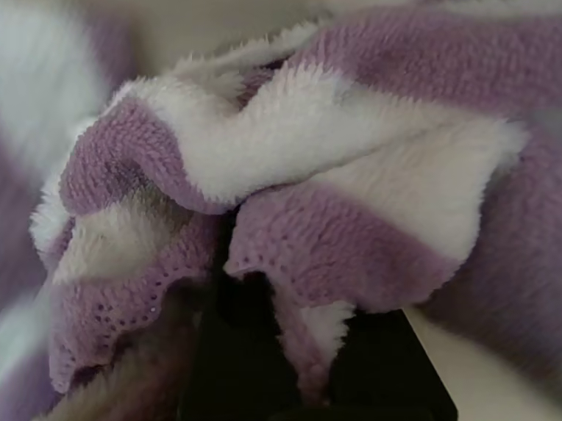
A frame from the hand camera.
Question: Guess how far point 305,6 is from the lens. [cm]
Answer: 12.8 cm

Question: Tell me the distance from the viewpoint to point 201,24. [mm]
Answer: 129 mm

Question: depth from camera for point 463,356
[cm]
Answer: 14.6 cm

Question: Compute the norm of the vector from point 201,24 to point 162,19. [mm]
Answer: 11 mm

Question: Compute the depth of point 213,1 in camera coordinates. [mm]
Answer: 126 mm

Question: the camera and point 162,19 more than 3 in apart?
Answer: yes

